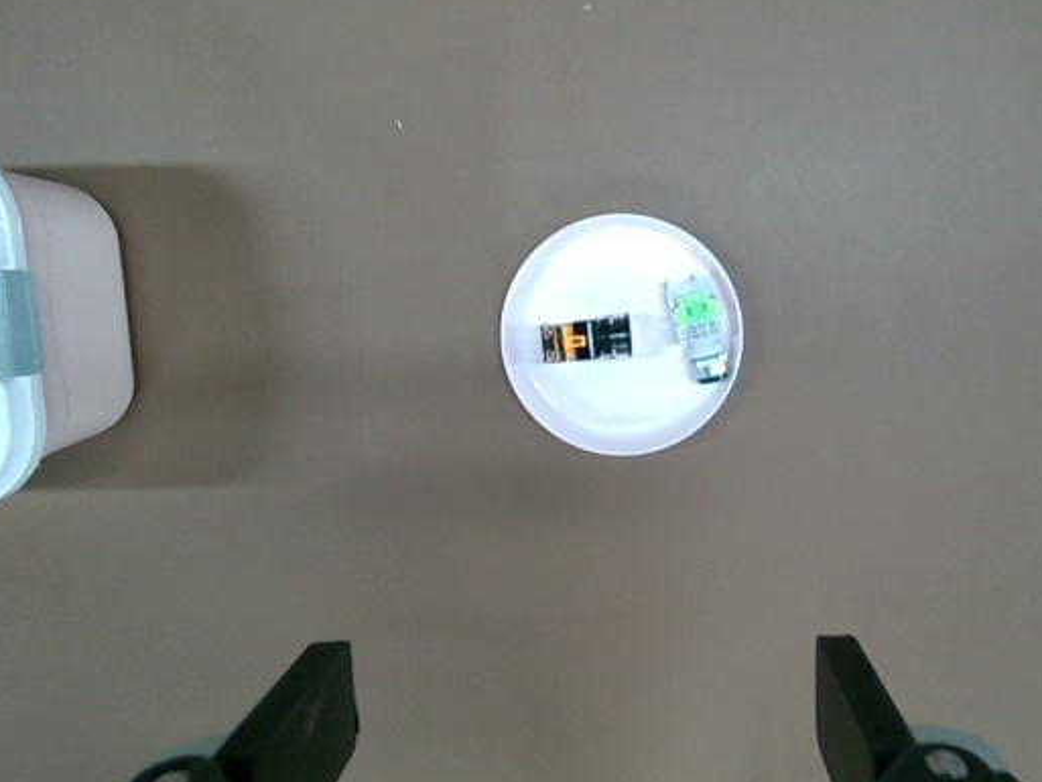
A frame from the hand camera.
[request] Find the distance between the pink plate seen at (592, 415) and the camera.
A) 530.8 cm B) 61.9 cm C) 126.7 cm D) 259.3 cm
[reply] B
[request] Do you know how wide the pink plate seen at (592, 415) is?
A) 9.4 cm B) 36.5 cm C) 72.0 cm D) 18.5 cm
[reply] D
